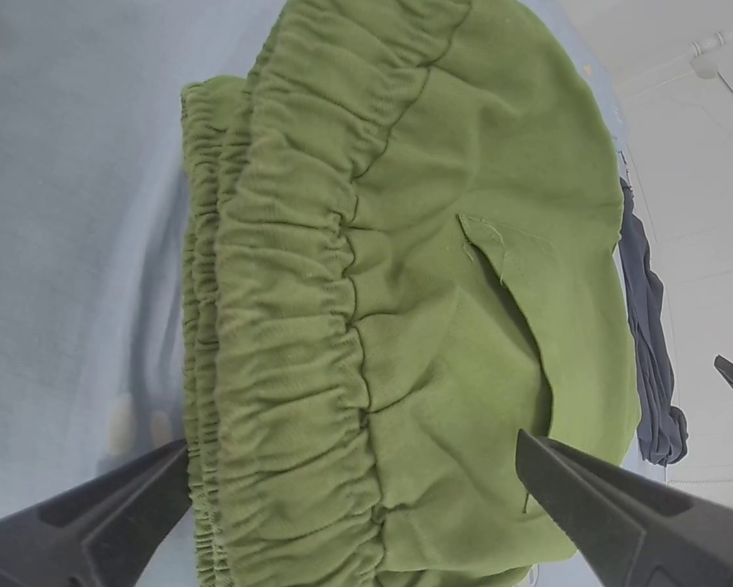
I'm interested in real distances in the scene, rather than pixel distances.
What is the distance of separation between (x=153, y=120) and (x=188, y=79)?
0.022 m

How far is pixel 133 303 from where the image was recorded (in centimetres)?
7.5

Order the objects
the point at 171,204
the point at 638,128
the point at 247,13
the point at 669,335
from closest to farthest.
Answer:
the point at 171,204, the point at 247,13, the point at 669,335, the point at 638,128

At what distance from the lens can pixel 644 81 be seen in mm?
832

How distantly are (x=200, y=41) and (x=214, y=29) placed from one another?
0.034ft

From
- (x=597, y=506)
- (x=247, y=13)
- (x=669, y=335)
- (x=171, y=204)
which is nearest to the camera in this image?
(x=597, y=506)

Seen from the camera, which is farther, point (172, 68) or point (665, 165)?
point (665, 165)

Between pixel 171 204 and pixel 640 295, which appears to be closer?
pixel 171 204

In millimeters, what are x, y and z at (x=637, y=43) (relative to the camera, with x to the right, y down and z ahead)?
(1093, -983, 898)

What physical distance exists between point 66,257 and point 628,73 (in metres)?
1.614

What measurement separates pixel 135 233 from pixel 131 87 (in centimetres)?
4.9

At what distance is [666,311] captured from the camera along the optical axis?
0.747 meters

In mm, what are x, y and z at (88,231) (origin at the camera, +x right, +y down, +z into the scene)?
(-71, -15, 69)

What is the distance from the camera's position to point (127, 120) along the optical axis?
0.256 ft

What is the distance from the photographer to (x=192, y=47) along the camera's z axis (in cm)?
9.4

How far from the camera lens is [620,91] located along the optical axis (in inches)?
35.92

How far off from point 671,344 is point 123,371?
1109mm

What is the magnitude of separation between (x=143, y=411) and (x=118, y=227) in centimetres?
4.7

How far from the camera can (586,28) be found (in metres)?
1.107

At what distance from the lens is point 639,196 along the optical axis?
33.80 inches

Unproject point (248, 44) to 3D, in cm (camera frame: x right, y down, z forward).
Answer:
(-4.7, -9.9, 10.9)

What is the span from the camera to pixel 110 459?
64 millimetres

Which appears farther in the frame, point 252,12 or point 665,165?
point 665,165
